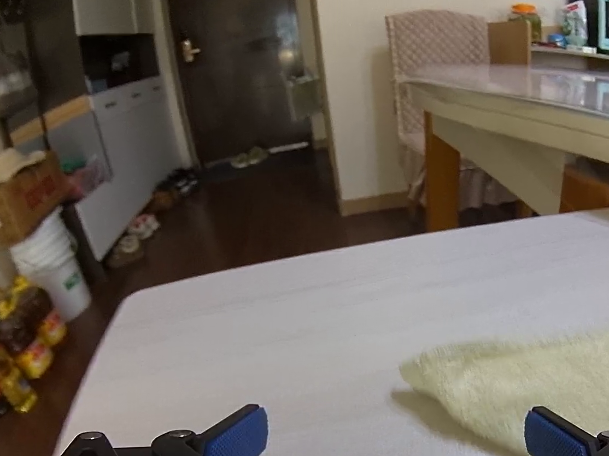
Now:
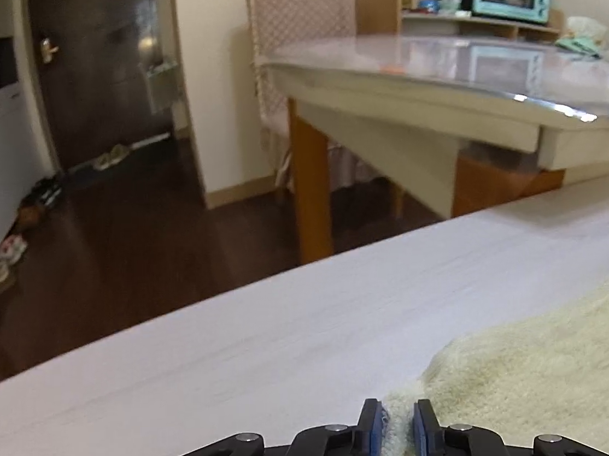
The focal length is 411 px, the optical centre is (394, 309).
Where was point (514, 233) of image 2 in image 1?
[602, 229]
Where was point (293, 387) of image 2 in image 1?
[409, 303]
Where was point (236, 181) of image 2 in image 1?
[372, 193]
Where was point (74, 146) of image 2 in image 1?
[212, 143]
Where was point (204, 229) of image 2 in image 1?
[336, 233]
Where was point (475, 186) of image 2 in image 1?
[576, 195]
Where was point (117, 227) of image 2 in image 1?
[251, 221]
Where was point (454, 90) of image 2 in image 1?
[566, 112]
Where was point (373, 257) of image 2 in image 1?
[484, 233]
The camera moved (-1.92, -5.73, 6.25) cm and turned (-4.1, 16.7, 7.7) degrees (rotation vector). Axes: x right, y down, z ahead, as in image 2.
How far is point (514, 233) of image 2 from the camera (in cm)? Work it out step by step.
Same point in image 1: (602, 229)
Lens distortion: too large to triangulate
Depth by eye ≈ 30.7 cm
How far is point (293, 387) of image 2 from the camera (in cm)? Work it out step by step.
Same point in image 1: (409, 303)
Lens distortion: small
With the camera's turn undone = (409, 303) rotated by (4.1, -16.7, -7.7) degrees = (284, 279)
Parallax in y = 279 − 387 = -108 px
Pixels from centre = 279 − 309 = -30 px
Depth = (focal length × move down − pixels from centre × move ahead) ÷ parallax = (411 × (-5.73) − (-30) × 6.25) ÷ (-108) = (-2355.03 − (-187.5)) ÷ (-108) = -2167.53 ÷ (-108) = 20.1 cm
